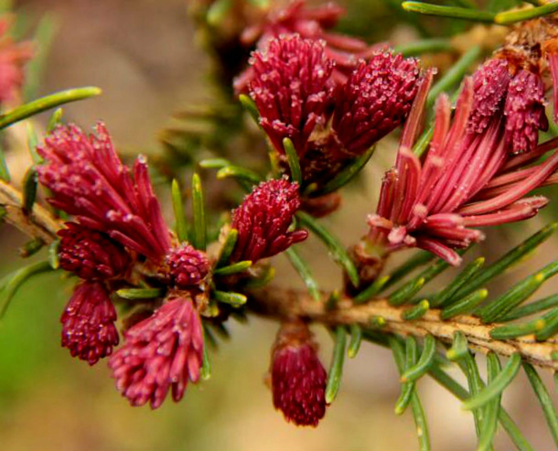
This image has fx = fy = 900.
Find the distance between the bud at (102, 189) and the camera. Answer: roughly 0.123 metres
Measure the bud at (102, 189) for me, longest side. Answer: roughly 0.023 metres
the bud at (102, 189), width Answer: roughly 0.012 metres
